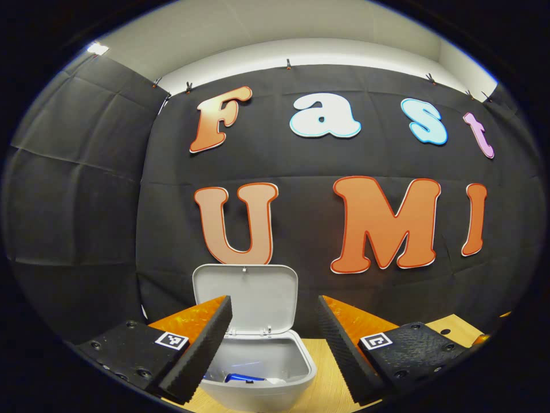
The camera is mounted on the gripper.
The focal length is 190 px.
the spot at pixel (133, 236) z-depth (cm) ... 64.5
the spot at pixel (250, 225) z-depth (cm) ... 59.2
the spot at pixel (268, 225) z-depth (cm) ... 57.3
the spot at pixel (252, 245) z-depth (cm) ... 59.0
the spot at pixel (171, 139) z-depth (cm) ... 73.0
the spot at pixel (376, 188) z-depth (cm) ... 50.1
